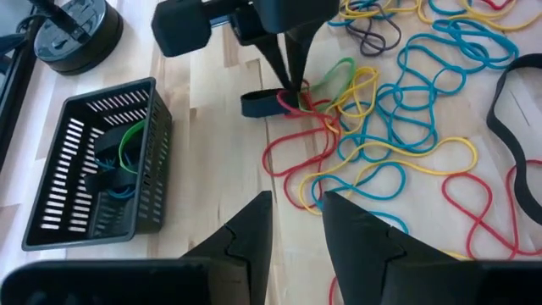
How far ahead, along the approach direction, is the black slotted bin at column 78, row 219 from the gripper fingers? ~13.6 cm
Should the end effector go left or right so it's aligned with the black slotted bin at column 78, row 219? left
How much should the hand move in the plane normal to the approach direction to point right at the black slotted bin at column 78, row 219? left: 20.5 cm, down: 9.7 cm
